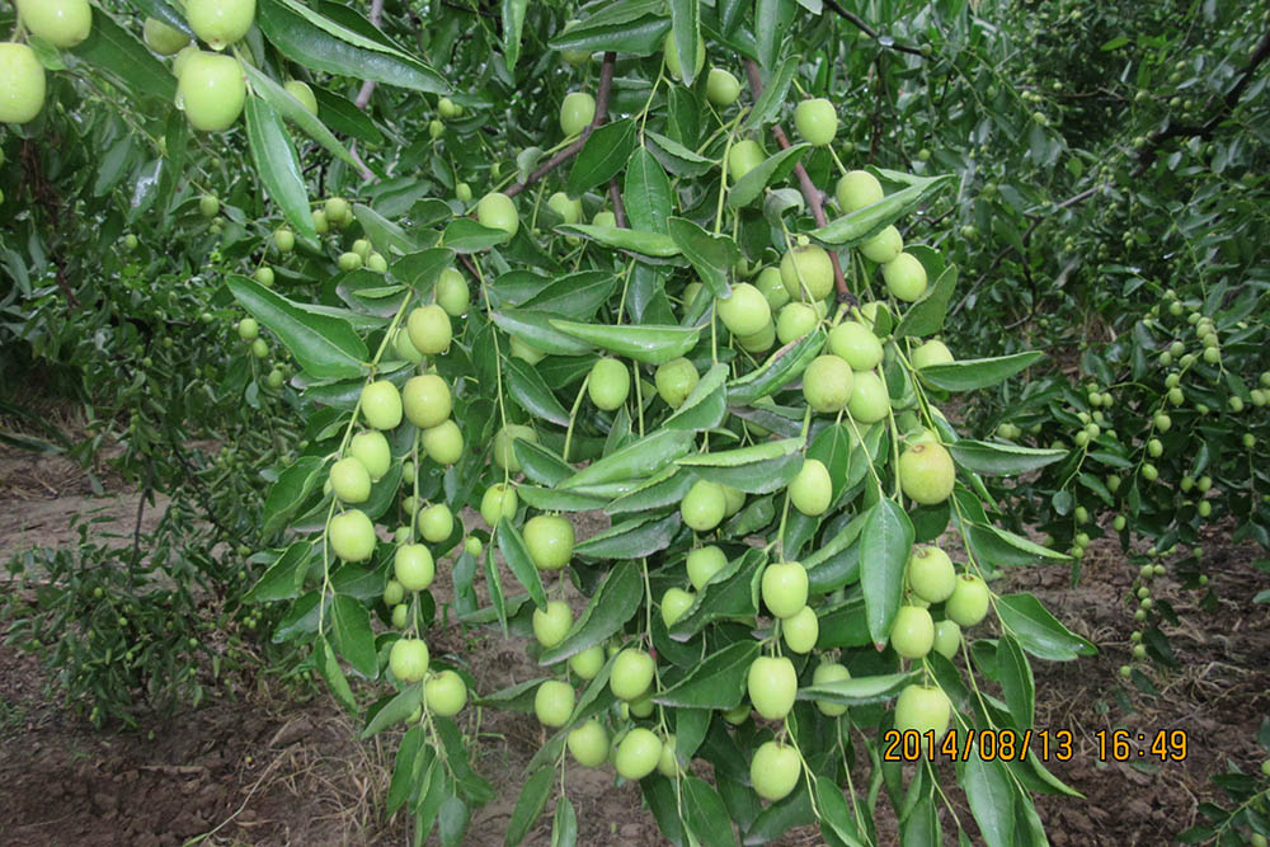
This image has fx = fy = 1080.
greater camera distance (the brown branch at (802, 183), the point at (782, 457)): The brown branch at (802, 183).
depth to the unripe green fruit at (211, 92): 342 mm.
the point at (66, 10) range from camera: 328 mm.
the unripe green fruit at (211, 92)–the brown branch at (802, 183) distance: 249 mm.
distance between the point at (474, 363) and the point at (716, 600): 167 mm.
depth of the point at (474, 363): 525 mm.
